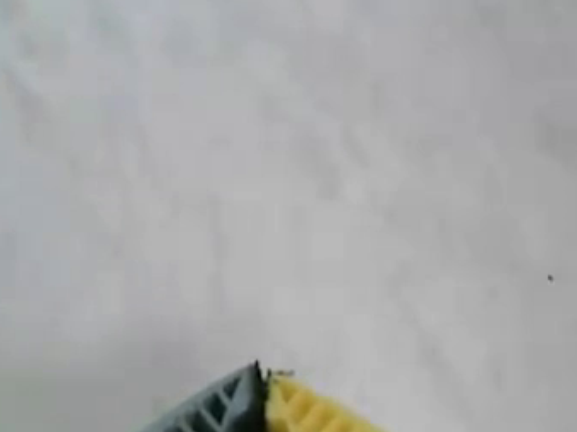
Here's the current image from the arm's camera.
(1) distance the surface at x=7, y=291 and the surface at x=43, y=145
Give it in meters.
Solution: About 0.031m, straight-line.
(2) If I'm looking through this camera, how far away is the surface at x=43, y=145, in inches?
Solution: Somewhere near 6.5in.
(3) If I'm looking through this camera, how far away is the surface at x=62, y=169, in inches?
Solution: It's about 6.4in away.
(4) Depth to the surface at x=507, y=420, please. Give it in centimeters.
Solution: Its depth is about 13.9cm.
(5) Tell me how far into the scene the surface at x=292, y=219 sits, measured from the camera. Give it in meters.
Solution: Around 0.154m.
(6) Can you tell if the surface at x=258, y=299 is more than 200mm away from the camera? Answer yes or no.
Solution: no
